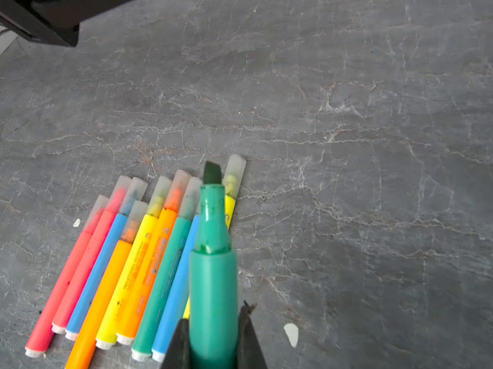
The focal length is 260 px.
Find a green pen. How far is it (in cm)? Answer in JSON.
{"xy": [214, 298], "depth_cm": 7.3}
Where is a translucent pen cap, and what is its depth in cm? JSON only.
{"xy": [237, 163], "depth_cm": 21.9}
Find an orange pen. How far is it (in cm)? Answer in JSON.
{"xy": [133, 306], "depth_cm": 19.1}
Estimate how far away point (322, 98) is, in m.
0.23
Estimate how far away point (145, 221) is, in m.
0.22
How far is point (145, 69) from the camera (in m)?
0.33
